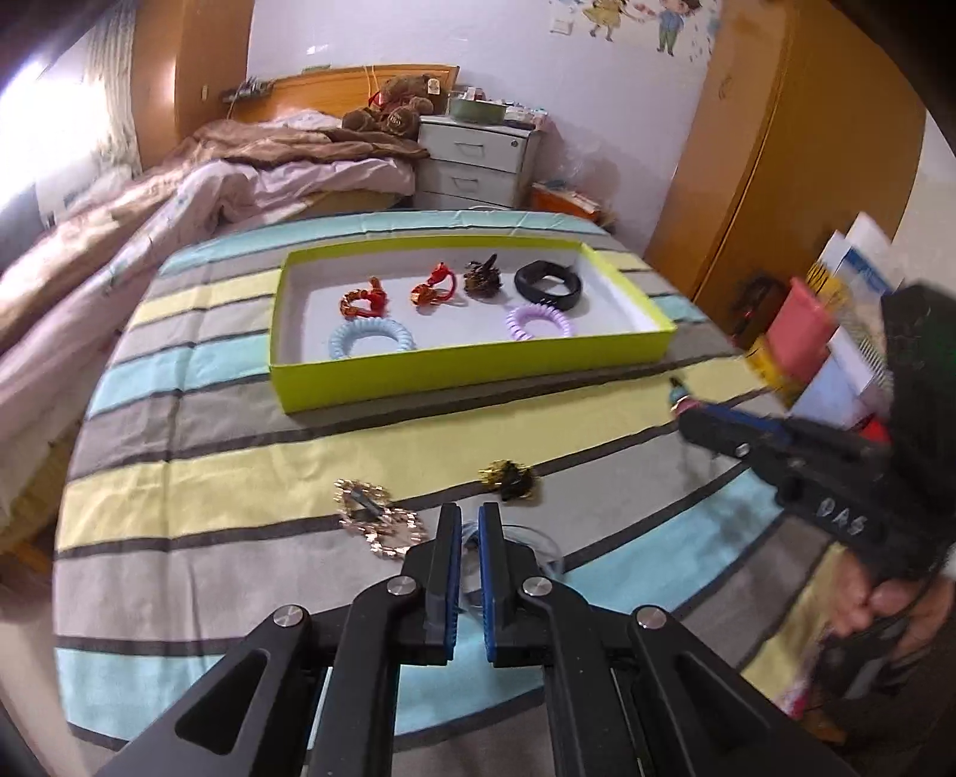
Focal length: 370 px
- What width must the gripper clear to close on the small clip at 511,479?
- about 0.027 m
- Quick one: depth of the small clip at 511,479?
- about 0.171 m
